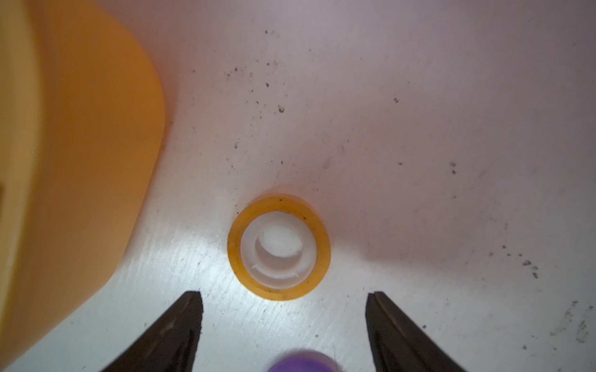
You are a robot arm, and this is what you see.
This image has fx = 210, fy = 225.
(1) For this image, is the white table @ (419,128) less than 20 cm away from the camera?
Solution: Yes
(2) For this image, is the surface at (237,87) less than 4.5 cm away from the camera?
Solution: No
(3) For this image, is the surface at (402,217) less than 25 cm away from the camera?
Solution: Yes
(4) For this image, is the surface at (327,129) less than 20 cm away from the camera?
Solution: Yes
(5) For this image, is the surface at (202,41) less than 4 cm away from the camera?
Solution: No
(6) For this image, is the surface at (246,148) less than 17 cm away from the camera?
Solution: Yes
